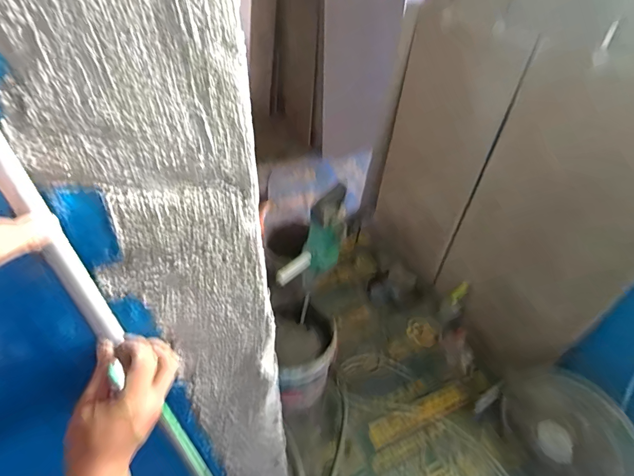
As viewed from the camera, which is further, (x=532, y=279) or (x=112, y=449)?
(x=532, y=279)

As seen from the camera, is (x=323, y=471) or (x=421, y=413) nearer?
(x=323, y=471)

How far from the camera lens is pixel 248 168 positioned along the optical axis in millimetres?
319

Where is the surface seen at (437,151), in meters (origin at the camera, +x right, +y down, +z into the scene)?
(0.585, -0.416, 1.709)

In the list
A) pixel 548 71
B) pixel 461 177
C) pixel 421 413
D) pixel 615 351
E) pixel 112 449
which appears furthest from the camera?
pixel 461 177

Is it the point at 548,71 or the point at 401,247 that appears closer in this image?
the point at 548,71

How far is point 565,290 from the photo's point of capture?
1.185m

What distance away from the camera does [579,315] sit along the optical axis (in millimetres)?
1117

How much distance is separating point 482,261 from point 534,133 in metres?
0.524

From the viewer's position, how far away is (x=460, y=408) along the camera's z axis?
135.8 cm

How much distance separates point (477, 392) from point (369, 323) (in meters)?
0.508

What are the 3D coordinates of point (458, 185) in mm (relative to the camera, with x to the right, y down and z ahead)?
(644, -240, 1613)

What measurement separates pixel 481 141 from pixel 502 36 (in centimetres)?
38.3

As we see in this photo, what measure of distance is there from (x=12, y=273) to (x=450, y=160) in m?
1.657

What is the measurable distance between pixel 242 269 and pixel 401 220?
1.608m

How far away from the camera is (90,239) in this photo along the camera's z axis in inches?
11.56

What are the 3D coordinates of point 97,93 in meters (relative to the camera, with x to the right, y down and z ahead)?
(-0.146, -0.096, 0.235)

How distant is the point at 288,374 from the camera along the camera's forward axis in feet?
3.716

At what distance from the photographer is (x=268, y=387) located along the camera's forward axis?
57.1 centimetres

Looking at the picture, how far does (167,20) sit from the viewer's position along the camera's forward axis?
0.745ft

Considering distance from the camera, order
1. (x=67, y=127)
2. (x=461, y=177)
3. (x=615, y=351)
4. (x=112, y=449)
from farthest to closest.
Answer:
(x=461, y=177) > (x=615, y=351) > (x=112, y=449) > (x=67, y=127)

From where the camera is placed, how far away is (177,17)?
228mm

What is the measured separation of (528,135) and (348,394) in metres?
1.228
